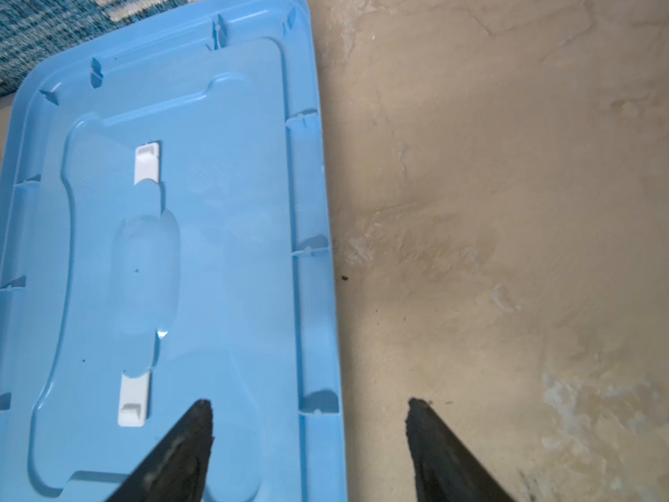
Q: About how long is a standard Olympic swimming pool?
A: 50 metres
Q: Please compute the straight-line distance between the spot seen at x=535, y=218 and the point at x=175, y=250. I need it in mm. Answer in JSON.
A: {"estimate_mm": 198}
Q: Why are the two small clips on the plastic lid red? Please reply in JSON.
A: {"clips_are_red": false, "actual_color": "white"}
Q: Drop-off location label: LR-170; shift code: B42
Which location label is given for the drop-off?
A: The drop-off location label is LR-170.
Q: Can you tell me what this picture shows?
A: A light blue plastic lid with two small white pieces on it lies on a worn, brownish surface, with two dark gripper fingers at the bottom and a bit of patterned fabric in the top left corner.
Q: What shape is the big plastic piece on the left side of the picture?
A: It is roughly a rectangle with rounded corners.
